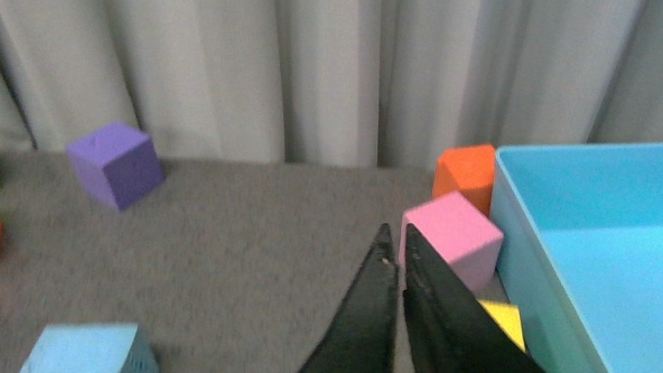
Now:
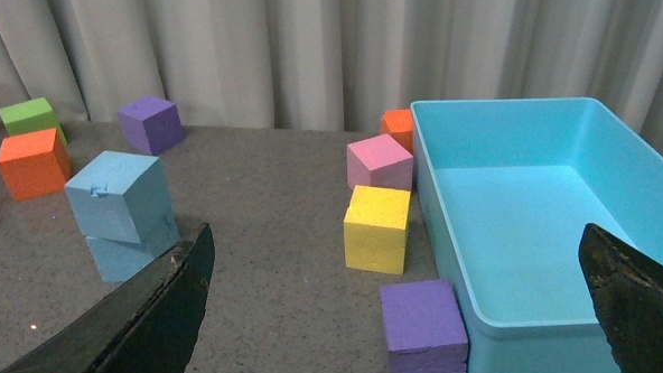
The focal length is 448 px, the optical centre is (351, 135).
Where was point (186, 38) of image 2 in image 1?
[164, 44]
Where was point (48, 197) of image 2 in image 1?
out of view
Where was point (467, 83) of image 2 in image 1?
[545, 109]
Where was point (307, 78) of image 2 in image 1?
[332, 100]
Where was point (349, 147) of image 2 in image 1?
[408, 217]
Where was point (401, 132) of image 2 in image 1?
[475, 188]
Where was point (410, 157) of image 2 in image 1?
[499, 234]
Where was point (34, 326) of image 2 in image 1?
out of view
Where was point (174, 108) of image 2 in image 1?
[148, 142]
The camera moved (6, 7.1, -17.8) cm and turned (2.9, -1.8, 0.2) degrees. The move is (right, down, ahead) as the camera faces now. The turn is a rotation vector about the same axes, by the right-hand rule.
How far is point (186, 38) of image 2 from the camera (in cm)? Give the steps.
Match in image 1: (164, 44)
Lens distortion: small
Corrected for the turn = (164, 44) rotated by (-2.9, 1.8, -0.2) degrees = (182, 69)
Shift in y = 69 - 38 = 31 px
Pixels from centre = 69 - 135 = -66 px
Depth = (focal length × move down - pixels from centre × move ahead) / shift = (448 × 7.1 - (-66) × (-17.8)) / 31 = (3180.8 - 1174.8) / 31 = 2006 / 31 = 64.7 cm
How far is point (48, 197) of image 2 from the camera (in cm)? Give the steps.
Match in image 1: out of view, so can't triangulate
Estimated depth ≈ 55.9 cm
